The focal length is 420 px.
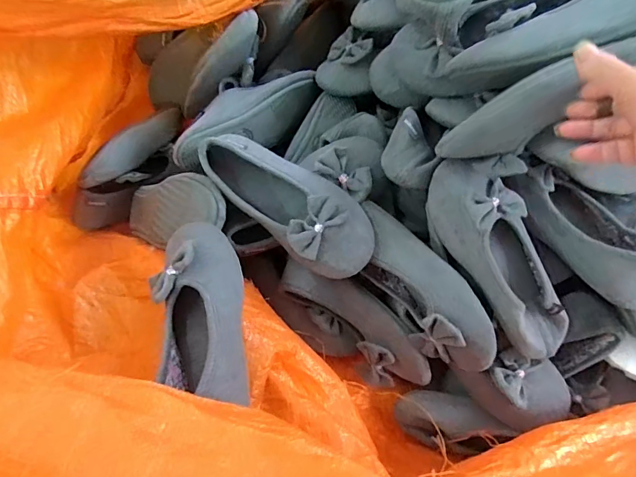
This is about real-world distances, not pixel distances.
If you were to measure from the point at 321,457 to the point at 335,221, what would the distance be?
24.1 centimetres

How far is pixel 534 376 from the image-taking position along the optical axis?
0.488 metres

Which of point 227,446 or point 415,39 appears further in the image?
point 415,39

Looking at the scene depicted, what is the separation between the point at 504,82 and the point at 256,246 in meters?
0.354

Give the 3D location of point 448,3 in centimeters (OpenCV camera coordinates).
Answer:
(12.8, -23.0, 41.1)

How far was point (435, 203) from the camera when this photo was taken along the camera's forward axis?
1.526 feet

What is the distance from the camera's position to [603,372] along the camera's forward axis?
538mm

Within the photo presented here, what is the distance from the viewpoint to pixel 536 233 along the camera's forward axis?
19.70 inches

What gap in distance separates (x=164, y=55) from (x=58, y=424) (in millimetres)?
684

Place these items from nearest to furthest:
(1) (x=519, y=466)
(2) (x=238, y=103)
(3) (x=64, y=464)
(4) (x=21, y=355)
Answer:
(3) (x=64, y=464) < (1) (x=519, y=466) < (4) (x=21, y=355) < (2) (x=238, y=103)

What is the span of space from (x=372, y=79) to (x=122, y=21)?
0.326m

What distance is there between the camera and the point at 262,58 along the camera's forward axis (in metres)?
0.612

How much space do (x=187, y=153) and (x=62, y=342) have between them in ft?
0.898

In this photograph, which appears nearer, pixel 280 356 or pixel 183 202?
pixel 280 356

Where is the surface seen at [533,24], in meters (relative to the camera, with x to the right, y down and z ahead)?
(0.208, -0.207, 0.405)

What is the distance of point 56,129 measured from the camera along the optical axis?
559mm

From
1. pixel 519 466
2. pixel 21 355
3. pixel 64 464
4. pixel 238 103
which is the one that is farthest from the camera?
pixel 238 103

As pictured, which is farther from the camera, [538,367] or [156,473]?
[538,367]

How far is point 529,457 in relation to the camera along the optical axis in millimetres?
403

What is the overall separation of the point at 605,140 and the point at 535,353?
0.233 metres

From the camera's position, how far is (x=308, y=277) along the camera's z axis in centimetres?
53.6

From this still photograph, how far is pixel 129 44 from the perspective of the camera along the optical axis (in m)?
0.765

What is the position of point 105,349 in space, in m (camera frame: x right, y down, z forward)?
(-0.248, 0.129, 0.489)
